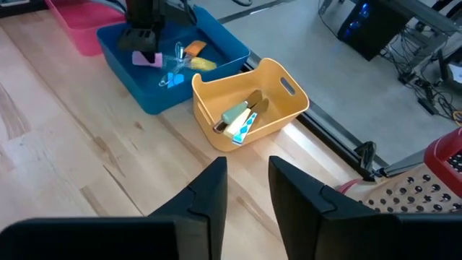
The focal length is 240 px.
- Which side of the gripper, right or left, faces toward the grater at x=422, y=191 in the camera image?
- Right.
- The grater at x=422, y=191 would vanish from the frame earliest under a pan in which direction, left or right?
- Left.
